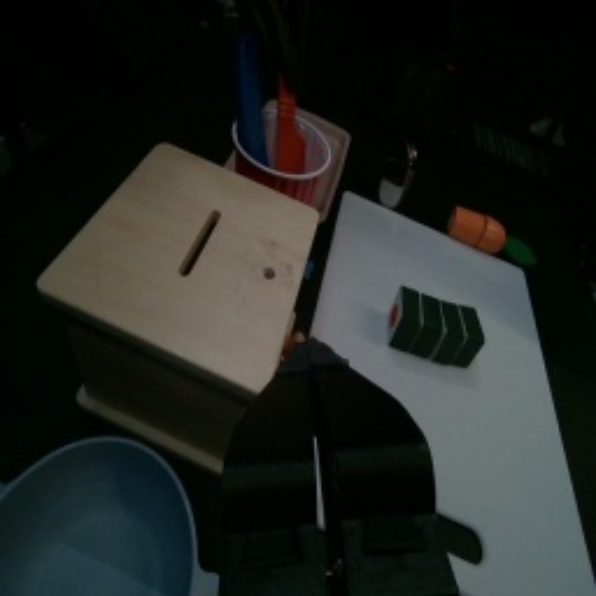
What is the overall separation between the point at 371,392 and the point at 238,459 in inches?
1.58

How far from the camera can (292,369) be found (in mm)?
118

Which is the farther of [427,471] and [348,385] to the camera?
[348,385]

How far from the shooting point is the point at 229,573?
0.067m

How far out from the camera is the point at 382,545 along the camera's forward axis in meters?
0.069

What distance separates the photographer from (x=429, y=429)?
327 millimetres

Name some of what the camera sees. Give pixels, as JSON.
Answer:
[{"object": "red cup", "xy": [301, 189]}, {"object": "dark green sushi roll", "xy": [436, 327]}, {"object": "wooden box", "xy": [187, 271]}]

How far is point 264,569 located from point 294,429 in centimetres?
2.5

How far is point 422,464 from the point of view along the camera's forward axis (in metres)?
0.073

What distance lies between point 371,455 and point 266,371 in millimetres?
74

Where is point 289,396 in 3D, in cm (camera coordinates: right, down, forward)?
(-0.3, 2.0, 10.1)

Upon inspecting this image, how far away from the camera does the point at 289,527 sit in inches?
2.75

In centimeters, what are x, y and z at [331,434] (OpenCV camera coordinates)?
(0.8, 2.5, 8.9)

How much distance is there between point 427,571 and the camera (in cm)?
6.6

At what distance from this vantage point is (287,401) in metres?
0.099
